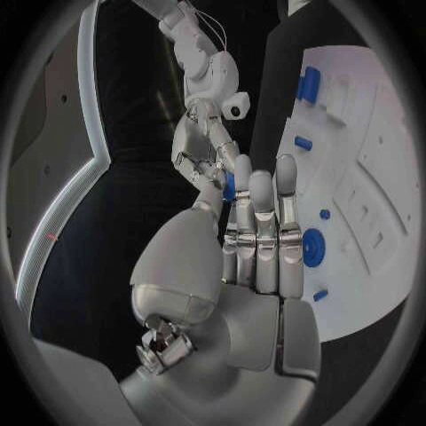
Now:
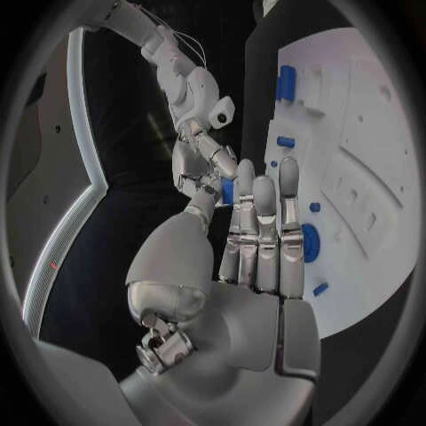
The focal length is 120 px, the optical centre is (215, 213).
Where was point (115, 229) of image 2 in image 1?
[115, 205]
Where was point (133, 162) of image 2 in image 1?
[138, 140]
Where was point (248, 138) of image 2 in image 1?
[260, 131]
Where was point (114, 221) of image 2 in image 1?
[114, 197]
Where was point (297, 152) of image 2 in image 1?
[313, 156]
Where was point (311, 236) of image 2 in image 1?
[317, 242]
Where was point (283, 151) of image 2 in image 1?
[299, 151]
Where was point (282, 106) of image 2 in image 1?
[302, 107]
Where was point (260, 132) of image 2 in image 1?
[274, 128]
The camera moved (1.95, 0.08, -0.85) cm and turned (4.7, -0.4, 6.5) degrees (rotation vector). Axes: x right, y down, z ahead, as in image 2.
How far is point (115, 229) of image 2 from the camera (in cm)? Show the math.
Match in image 1: (115, 205)
Lens distortion: too large to triangulate
Estimated depth ≈ 83.1 cm
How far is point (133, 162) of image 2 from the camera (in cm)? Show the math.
Match in image 1: (138, 140)
Lens distortion: too large to triangulate
Estimated depth ≈ 111.8 cm
